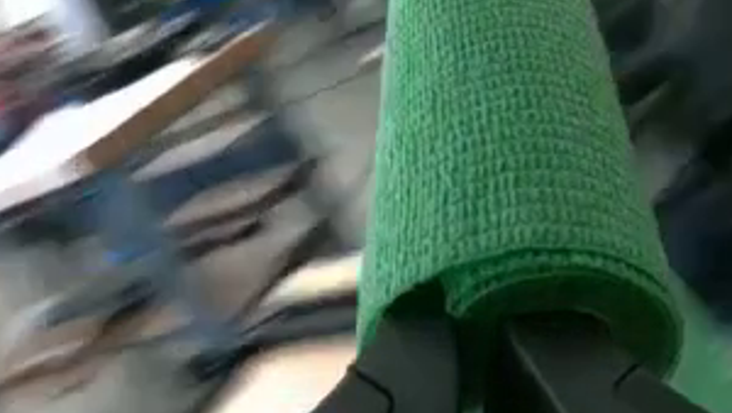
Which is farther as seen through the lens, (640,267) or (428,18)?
(428,18)

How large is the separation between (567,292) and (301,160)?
2175mm

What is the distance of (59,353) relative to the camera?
243.9 cm

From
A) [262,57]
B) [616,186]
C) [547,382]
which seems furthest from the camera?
[262,57]

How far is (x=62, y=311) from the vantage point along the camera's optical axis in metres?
2.70

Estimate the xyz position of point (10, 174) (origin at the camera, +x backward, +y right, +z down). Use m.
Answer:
(-1.771, -0.781, -0.072)

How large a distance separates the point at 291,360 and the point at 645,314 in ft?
2.86

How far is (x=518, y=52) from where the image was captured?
4.53 inches

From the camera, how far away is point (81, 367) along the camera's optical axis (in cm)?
229.5

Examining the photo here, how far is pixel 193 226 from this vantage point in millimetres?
2248

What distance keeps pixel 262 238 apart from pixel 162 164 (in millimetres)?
413

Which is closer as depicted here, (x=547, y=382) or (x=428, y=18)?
(x=547, y=382)

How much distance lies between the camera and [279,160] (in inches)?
90.09

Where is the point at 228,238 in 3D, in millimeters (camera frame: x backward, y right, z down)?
(-2209, -377, 85)

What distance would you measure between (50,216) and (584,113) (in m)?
3.08

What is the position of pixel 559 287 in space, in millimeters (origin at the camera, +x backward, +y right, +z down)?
(-90, 22, 9)

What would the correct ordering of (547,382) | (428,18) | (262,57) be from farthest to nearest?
(262,57)
(428,18)
(547,382)

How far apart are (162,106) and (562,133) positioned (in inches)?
69.00

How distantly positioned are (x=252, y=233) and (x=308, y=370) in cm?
134.4

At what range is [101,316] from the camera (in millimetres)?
2505

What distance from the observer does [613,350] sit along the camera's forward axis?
77 mm

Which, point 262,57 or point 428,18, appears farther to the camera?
point 262,57

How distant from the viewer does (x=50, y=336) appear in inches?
101.48
